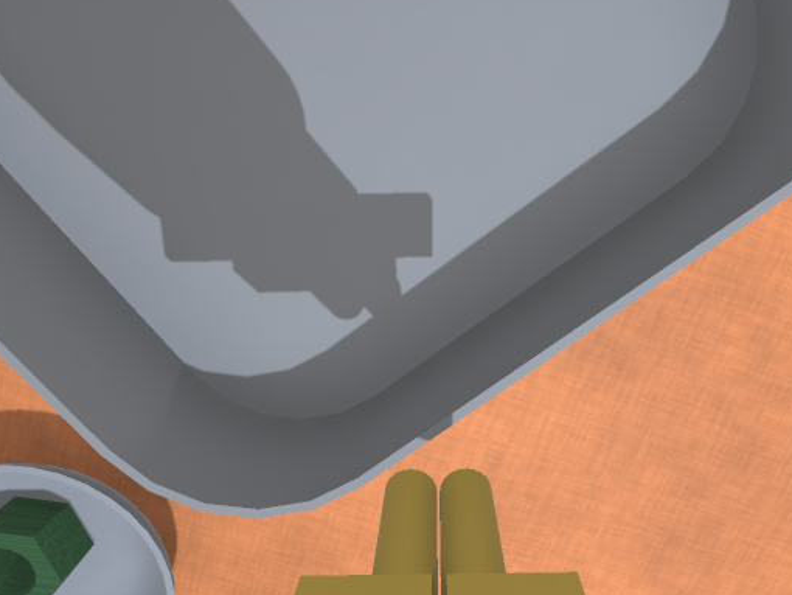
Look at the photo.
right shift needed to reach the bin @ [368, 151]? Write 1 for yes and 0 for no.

0

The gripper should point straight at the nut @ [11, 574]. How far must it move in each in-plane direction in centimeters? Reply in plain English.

I'd say 18.0cm to the left and 8.5cm down.

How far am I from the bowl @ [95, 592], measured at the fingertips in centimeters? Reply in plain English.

My estimate: 20.4cm.

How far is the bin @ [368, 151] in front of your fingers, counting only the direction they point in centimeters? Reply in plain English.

Estimated 8.1cm.

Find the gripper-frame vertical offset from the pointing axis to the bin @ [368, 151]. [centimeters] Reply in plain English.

A correction of 8.9cm up.

